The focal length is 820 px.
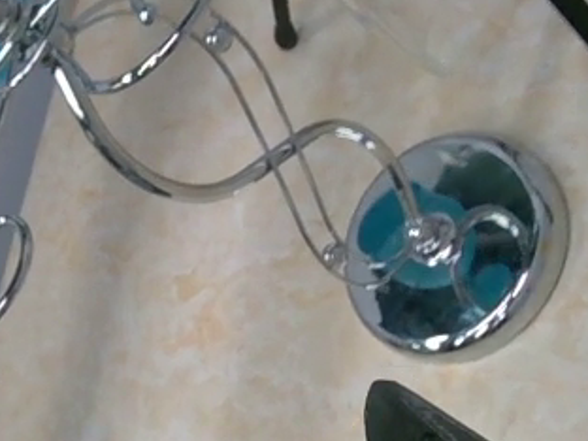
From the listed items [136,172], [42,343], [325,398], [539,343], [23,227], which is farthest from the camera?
[23,227]

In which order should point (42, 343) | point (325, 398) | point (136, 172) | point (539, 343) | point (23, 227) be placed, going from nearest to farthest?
point (136, 172), point (539, 343), point (325, 398), point (42, 343), point (23, 227)

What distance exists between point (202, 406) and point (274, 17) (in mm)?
312

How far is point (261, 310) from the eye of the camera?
0.627 m

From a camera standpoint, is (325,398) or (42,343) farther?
(42,343)

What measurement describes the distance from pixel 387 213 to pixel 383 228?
1.0cm

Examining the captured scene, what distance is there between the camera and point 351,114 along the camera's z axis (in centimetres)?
62.7

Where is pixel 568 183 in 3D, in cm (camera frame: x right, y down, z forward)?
(15.6, -2.0, 49.8)

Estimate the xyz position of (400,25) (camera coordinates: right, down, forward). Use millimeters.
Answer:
(75, -141, 619)

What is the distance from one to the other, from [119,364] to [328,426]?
0.248 m

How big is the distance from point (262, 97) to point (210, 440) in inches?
11.27

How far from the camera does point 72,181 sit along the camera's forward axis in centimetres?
86.5

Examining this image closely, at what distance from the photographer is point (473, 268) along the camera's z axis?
50.0cm

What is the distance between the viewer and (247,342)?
627mm

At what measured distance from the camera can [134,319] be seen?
0.727m

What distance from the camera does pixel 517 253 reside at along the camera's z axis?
0.486m

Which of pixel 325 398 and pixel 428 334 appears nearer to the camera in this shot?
pixel 428 334

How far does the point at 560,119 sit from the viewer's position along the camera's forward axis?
0.515 metres

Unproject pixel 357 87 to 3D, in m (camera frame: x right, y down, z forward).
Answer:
(0.045, -0.098, 0.631)

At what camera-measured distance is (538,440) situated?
461 millimetres

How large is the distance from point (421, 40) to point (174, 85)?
0.907ft

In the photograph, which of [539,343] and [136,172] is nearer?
[136,172]

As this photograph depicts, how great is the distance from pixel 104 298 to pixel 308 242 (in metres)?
0.258
